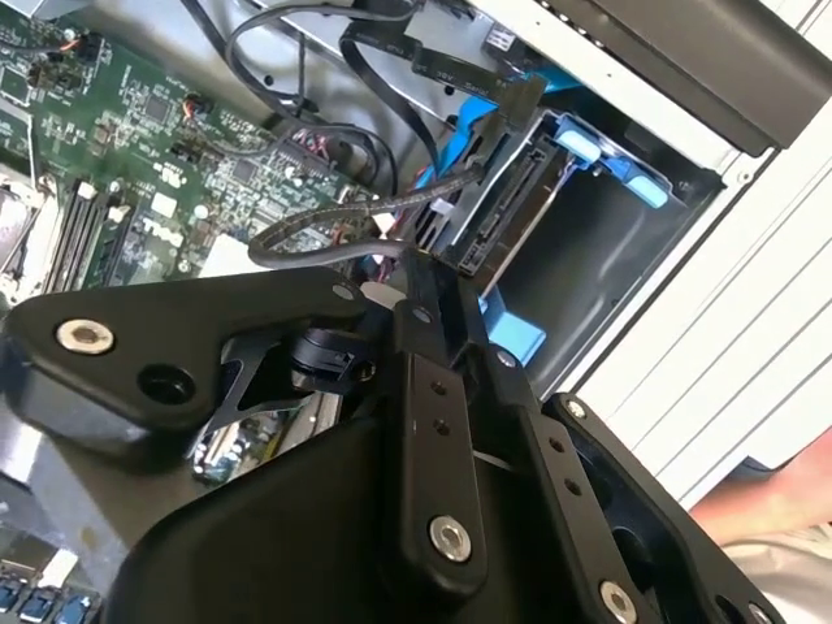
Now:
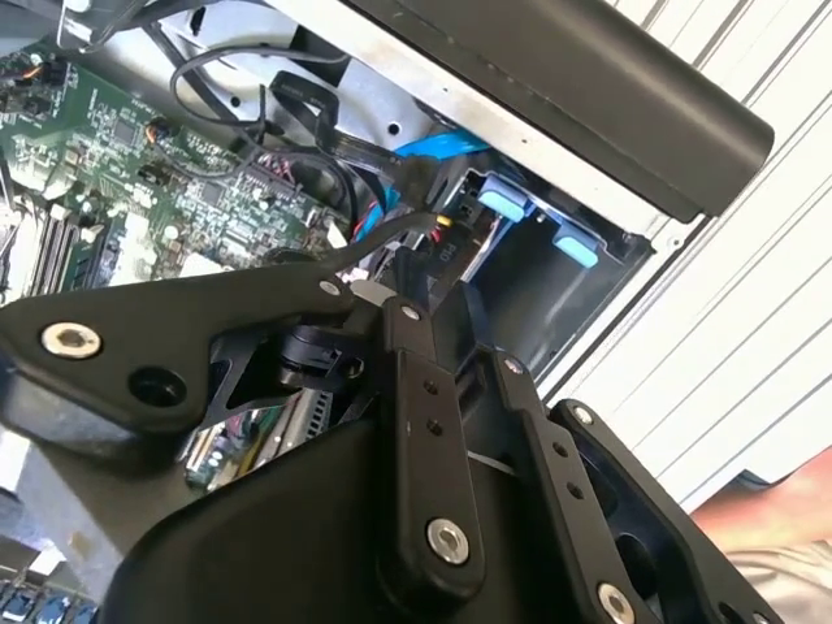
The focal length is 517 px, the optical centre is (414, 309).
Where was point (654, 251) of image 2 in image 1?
[724, 186]
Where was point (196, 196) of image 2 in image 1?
[227, 175]
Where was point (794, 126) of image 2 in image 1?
hidden
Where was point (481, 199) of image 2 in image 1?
[559, 140]
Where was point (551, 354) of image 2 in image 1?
[613, 302]
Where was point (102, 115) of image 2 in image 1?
[134, 92]
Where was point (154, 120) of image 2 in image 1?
[188, 96]
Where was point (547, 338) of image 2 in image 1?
[604, 290]
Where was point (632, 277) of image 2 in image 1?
[699, 216]
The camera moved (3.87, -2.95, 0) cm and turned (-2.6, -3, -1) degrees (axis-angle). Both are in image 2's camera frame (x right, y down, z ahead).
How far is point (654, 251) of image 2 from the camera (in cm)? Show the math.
In image 1: (724, 186)
Lens distortion: small
Corrected for the turn = (724, 186) rotated by (2.6, 3, 1) degrees = (769, 162)
Disparity in x = 769 − 654 = 115 px
Pixels from centre = 769 − 414 = 355 px
Depth = (focal length × move right − pixels from centre × move ahead) / disparity = (517 × 3.87 − 355 × 0) / 115 = (2000.79 − 0) / 115 = 2000.79 / 115 = 17.4 cm
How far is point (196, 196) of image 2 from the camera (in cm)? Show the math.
In image 1: (227, 175)
Lens distortion: small
Corrected for the turn = (227, 175) rotated by (2.6, 3, 1) degrees = (257, 149)
Disparity in x = 257 − 196 = 61 px
Pixels from centre = 257 − 414 = -157 px
Depth = (focal length × move right − pixels from centre × move ahead) / disparity = (517 × 3.87 − (-157) × 0) / 61 = (2000.79 − 0) / 61 = 2000.79 / 61 = 32.8 cm
